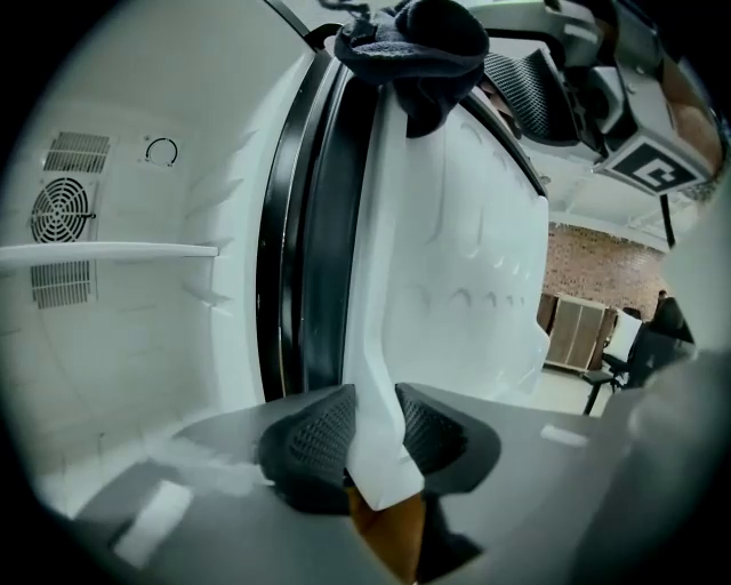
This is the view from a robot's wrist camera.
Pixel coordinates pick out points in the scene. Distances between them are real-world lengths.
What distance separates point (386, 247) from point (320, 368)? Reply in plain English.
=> The distance is about 88 millimetres.
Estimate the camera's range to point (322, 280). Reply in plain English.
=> 84 millimetres from the camera.
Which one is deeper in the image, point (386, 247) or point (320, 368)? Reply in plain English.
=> Point (320, 368), I'd say.
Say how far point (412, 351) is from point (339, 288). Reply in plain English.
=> ~87 millimetres
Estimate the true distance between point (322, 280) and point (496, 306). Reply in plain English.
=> I get 211 millimetres.
